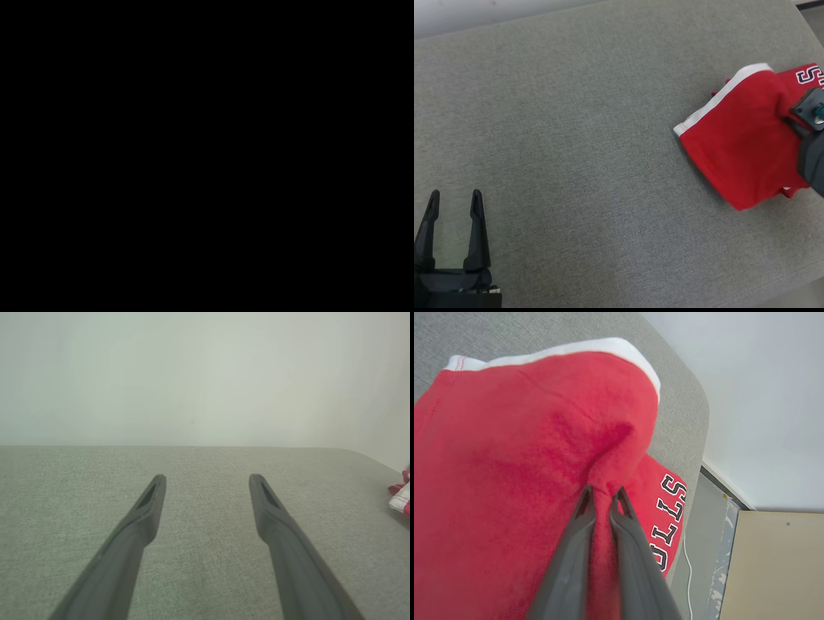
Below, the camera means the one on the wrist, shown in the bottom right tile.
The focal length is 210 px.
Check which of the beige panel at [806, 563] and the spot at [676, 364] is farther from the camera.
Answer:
The beige panel at [806, 563] is the farther one.
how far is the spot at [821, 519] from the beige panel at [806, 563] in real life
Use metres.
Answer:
That's roughly 0.200m.
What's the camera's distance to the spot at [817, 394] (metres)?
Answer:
Roughly 0.464m from the viewpoint.
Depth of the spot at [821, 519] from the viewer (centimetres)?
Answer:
Somewhere near 86.2cm.
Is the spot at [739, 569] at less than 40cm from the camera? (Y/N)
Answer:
N
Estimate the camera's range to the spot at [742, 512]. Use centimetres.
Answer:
Somewhere near 111.1cm.
